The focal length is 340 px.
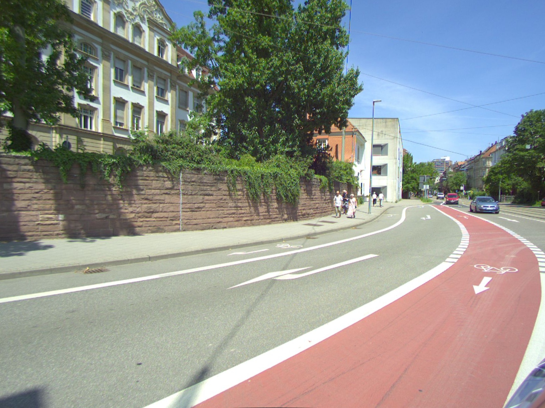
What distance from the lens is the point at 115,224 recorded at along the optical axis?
11.0 metres

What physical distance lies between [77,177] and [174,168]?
305cm

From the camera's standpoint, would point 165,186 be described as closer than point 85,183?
No

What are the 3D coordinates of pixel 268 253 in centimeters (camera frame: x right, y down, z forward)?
(-11, 127, 903)

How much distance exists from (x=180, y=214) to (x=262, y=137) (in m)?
11.9

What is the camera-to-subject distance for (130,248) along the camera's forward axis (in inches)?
354

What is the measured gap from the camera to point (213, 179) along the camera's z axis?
13.4 m

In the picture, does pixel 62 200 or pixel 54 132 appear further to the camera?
pixel 54 132

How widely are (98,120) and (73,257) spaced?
27491 mm

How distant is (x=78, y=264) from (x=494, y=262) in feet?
30.1

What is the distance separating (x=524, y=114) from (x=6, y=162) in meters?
71.1

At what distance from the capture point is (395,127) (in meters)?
55.8

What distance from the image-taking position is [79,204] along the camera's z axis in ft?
34.0

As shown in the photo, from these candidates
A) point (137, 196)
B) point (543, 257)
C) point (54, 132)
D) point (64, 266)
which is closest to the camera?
point (64, 266)

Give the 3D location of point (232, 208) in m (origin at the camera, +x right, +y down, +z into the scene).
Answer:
(-1.65, 0.18, 14.14)

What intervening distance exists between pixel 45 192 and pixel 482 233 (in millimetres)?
15829

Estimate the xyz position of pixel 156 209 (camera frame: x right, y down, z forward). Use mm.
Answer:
(-4040, 177, 11788)

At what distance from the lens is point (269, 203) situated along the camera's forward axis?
15.8 m

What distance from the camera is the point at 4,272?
6.39 meters

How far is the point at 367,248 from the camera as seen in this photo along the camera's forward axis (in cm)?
995

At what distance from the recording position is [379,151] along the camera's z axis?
56.9 meters

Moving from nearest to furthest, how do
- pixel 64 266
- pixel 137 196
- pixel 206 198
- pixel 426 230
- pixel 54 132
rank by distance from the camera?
pixel 64 266
pixel 137 196
pixel 206 198
pixel 426 230
pixel 54 132

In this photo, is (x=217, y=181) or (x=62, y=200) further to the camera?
(x=217, y=181)
